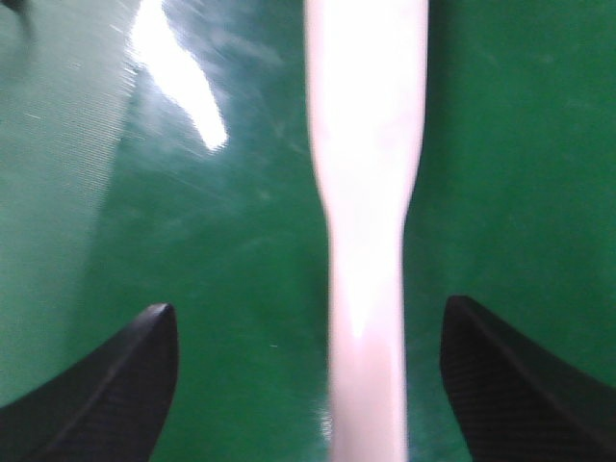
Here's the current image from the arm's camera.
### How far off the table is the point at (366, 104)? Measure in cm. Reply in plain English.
It's 5.6 cm up.

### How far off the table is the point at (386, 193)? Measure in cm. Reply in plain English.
Its height is 5.6 cm.

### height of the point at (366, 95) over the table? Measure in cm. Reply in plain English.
It's 5.6 cm up.

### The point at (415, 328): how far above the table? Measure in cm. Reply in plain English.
It's 0.0 cm up.

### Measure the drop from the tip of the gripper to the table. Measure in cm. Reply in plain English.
The tips are 11.0 cm up.

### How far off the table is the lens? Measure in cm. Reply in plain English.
The camera is at 22.5 cm.

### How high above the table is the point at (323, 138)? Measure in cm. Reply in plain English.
It's 5.3 cm up.

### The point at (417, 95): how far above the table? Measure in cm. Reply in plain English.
Its height is 5.1 cm.

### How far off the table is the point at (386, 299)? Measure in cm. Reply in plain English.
It's 6.2 cm up.

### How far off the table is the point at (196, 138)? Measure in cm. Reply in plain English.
It's 0.0 cm up.

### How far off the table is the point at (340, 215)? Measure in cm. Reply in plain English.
Its height is 5.6 cm.

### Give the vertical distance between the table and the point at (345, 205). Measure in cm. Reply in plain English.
It's 5.6 cm up.

